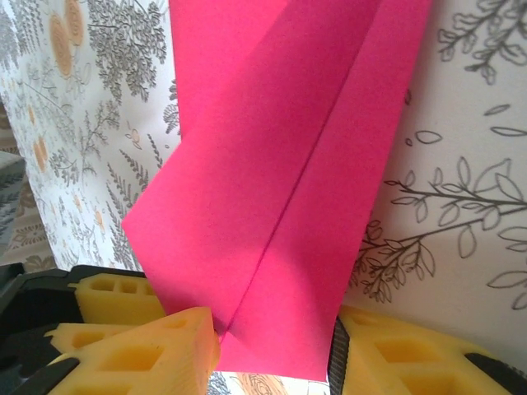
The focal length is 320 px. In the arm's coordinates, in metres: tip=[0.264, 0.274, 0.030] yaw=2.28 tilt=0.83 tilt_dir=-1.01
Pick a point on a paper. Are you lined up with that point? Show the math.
Paper: pixel (240, 225)
Where the gripper would land, going straight down: (276, 315)
Error right in the image: about -0.012 m
Error up in the image: about 0.026 m
Image right, in the arm's axes = (cos(yaw), sin(yaw)) = (cos(2.28), sin(2.28)) = (-0.651, 0.759)
Image up, in the arm's axes = (-sin(yaw), cos(yaw)) = (-0.759, -0.651)
Move = error right * image right + error up * image up = -0.012 * (-0.651, 0.759) + 0.026 * (-0.759, -0.651) = (-0.012, -0.026) m
Target = tip + move = (0.264, 0.274) + (-0.012, -0.026) = (0.252, 0.248) m
Length of the move = sqrt((-0.012)^2 + (-0.026)^2) = 0.029 m
Lined up (within 0.02 m)? 0.029 >= 0.02, so no
